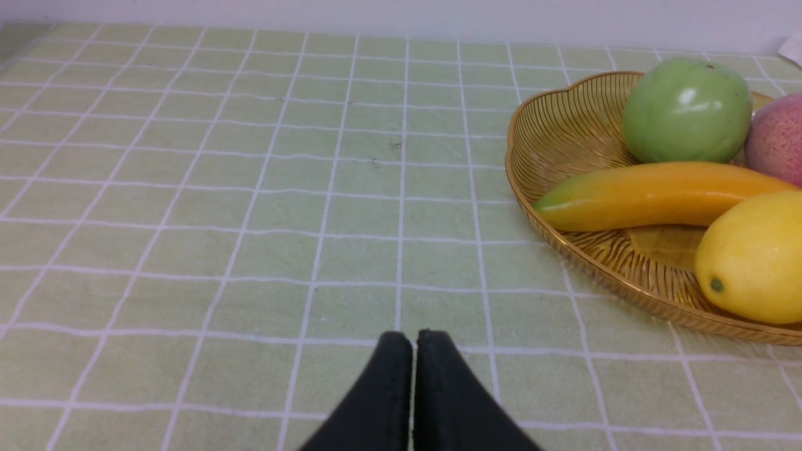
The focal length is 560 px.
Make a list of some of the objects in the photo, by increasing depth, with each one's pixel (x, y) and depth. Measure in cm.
1. yellow lemon: [748, 262]; 27.5 cm
2. pink fruit: [773, 144]; 35.7 cm
3. green apple: [683, 108]; 36.1 cm
4. brown woven basket: [554, 136]; 40.8 cm

